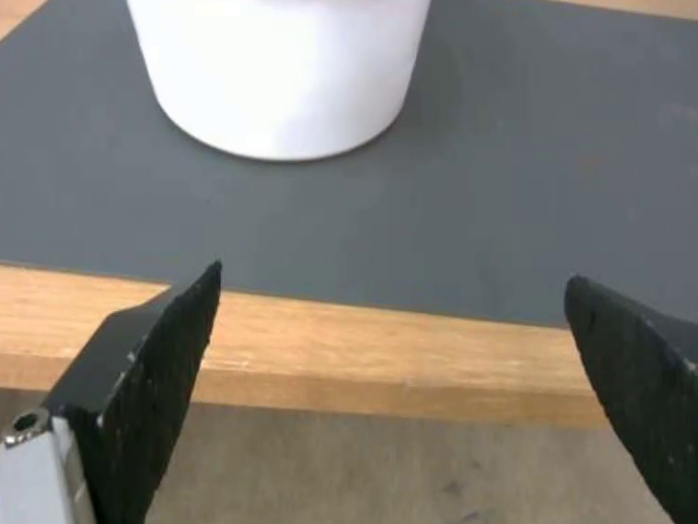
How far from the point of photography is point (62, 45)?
0.357 meters

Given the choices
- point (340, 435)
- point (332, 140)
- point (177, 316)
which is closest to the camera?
point (177, 316)

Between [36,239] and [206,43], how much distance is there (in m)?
0.119

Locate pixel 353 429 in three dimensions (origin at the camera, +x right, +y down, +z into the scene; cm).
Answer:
(0.9, 29.3, 102.8)

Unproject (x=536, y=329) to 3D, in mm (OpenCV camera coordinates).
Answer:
(97, 26, 230)

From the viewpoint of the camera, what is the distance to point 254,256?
0.244 meters

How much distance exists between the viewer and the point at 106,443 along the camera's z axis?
76 mm

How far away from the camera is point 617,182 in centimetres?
31.5

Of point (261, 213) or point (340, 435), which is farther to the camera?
point (340, 435)

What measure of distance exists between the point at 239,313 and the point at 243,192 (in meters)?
0.073

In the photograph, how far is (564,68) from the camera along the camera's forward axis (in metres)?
0.416

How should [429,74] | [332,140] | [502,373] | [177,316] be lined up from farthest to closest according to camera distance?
[429,74], [332,140], [502,373], [177,316]

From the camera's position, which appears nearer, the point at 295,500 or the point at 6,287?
the point at 6,287

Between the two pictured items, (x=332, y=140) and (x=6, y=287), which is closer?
(x=6, y=287)

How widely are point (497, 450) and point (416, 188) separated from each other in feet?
2.815

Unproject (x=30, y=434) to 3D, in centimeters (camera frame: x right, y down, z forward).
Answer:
(-5.3, 2.1, 7.3)

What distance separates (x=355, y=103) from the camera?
28.1cm

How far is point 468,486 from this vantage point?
0.952 m

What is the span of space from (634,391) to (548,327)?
0.140m

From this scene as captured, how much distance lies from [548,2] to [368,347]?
0.451 metres

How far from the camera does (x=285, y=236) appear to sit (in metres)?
0.254

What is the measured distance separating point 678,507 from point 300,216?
0.690 feet

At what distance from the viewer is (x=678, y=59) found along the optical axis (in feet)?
1.493
